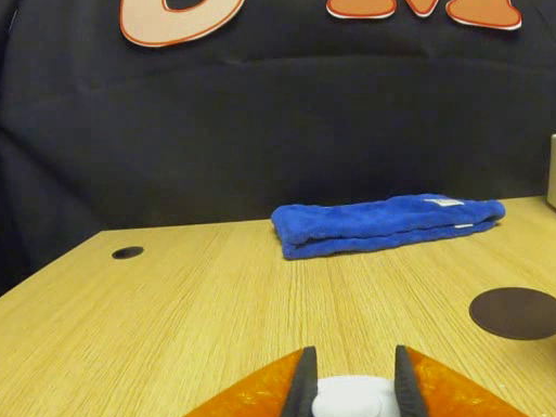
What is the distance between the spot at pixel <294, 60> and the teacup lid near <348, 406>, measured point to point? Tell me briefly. I get 0.590 m.
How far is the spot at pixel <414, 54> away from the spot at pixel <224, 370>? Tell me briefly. Straight line: 0.611 m.
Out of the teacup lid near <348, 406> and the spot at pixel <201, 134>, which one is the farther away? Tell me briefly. The farther one is the spot at pixel <201, 134>.
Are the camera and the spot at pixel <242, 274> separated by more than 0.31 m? Yep.
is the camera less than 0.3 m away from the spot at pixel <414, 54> Nope.
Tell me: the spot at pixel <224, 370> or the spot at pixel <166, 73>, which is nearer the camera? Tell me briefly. I'd say the spot at pixel <224, 370>.
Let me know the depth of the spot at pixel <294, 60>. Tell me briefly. It's roughly 0.559 m from the lens.
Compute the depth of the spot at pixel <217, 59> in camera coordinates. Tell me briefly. It's about 0.566 m away.
